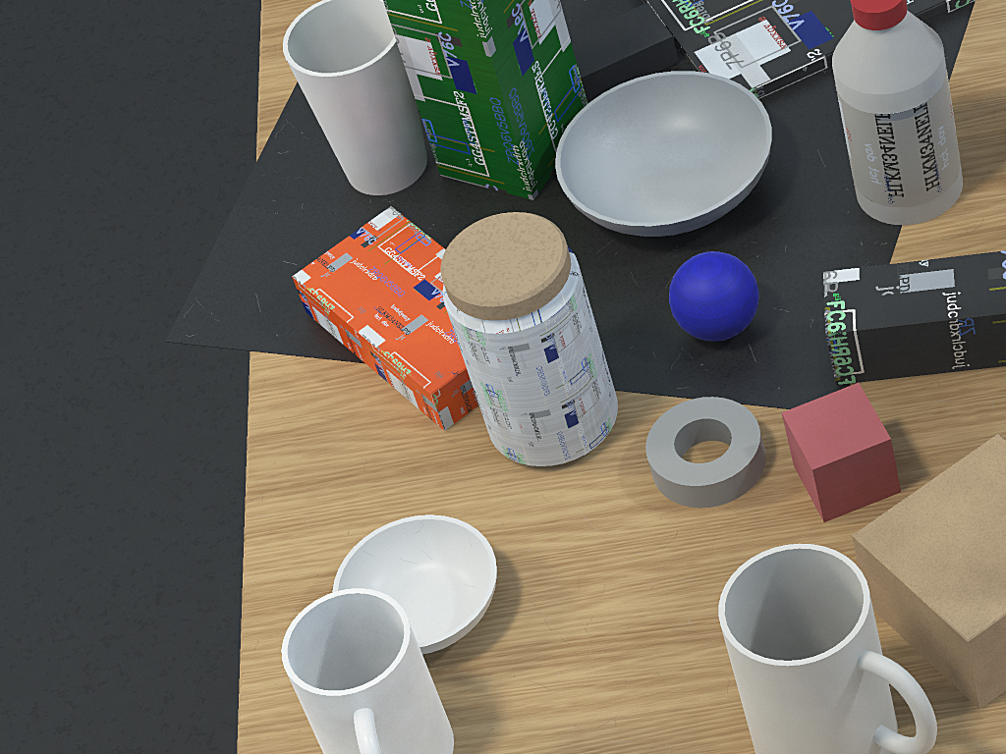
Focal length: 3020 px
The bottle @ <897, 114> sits 1.69 meters from the camera.
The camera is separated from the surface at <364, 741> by 1.48 meters.
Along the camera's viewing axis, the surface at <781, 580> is 1.49 meters out.
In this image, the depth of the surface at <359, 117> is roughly 1.81 meters.
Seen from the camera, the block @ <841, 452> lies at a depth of 1.59 meters.
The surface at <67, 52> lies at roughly 3.45 meters from the camera.
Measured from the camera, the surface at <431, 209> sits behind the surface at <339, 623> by 0.30 meters.
